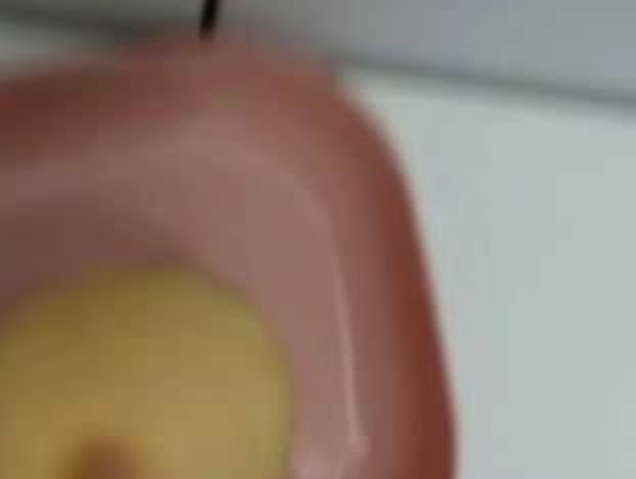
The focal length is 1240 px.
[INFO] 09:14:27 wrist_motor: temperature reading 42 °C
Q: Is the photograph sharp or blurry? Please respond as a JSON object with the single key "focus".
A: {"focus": "blurry"}
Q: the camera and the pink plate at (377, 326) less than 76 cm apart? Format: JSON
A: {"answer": true}
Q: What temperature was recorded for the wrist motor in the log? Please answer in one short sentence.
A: The recorded wrist motor temperature was 42 °C.
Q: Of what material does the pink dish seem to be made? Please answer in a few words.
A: Smooth plastic, apparently
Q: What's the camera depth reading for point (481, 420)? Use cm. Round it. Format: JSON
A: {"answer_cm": 35}
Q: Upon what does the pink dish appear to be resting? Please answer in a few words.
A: A white surface
